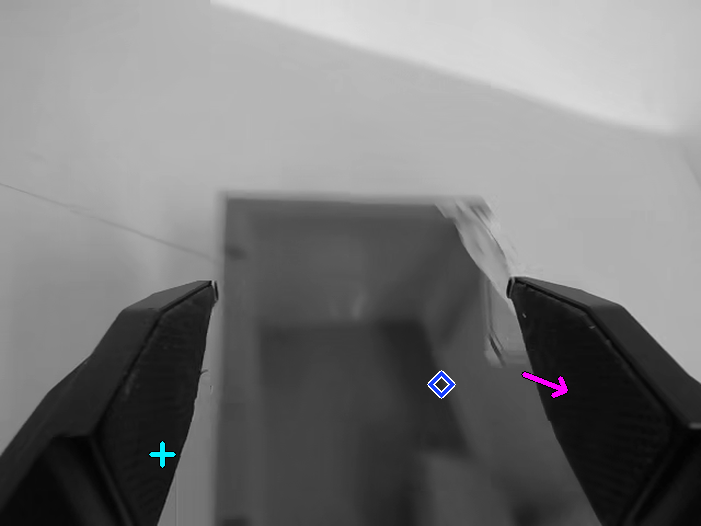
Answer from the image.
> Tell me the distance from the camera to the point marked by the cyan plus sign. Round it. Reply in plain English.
Maybe 7 cm.
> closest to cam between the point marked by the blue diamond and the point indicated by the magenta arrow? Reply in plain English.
The point indicated by the magenta arrow is closer.
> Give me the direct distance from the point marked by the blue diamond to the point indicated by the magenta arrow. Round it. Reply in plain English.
Approximately 14 cm.
